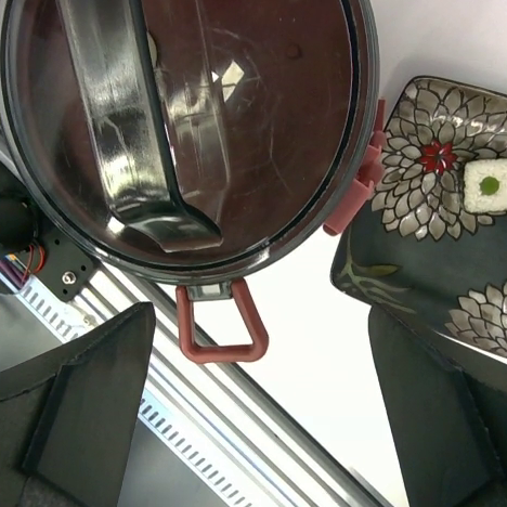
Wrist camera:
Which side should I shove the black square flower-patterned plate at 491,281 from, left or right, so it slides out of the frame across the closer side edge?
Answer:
Left
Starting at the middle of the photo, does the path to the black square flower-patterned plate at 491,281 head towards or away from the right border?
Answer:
Towards
